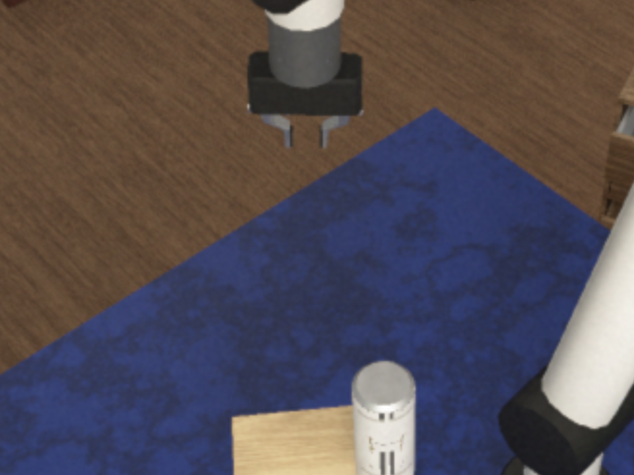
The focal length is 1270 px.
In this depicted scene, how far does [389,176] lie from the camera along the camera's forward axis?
1.62 meters

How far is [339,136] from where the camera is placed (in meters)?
2.94

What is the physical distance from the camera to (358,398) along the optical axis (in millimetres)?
1055

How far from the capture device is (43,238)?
108.76 inches

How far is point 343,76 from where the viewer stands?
3.725ft

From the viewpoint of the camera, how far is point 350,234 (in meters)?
1.56

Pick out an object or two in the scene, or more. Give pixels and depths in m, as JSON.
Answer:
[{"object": "can", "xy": [383, 425], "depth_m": 1.060}]

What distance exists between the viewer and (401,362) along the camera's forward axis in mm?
1422
